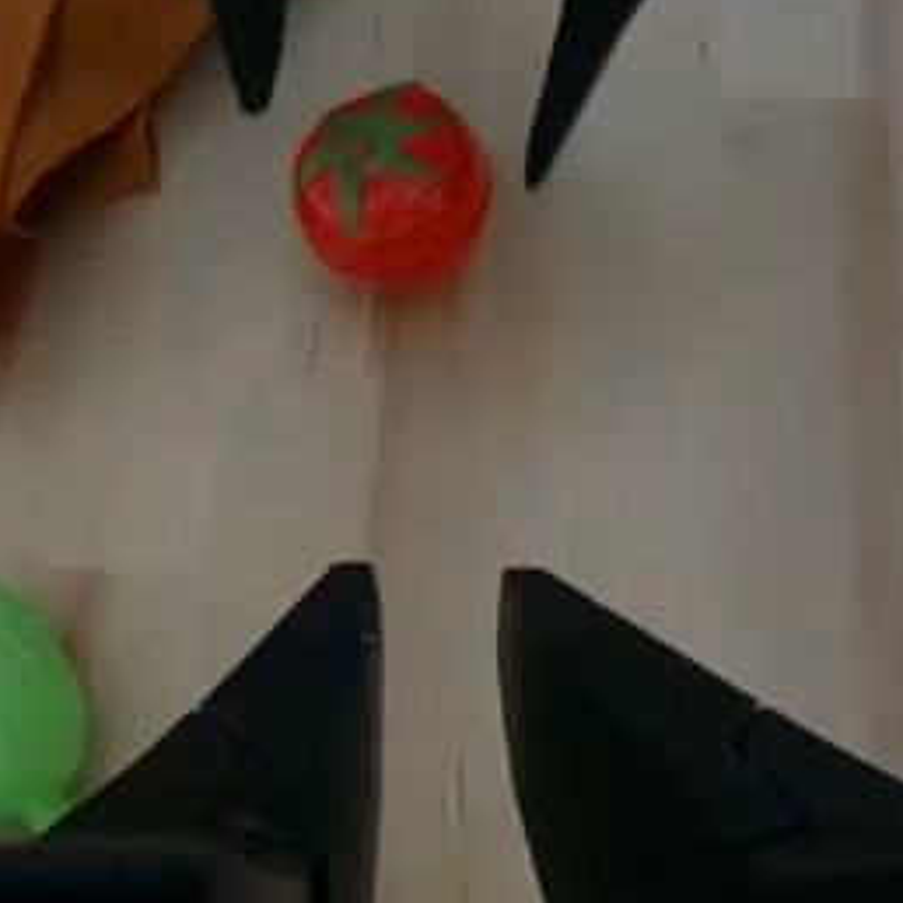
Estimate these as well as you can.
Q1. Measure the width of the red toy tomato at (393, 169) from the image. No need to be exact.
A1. around 51mm

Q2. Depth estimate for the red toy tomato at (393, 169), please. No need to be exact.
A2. around 292mm

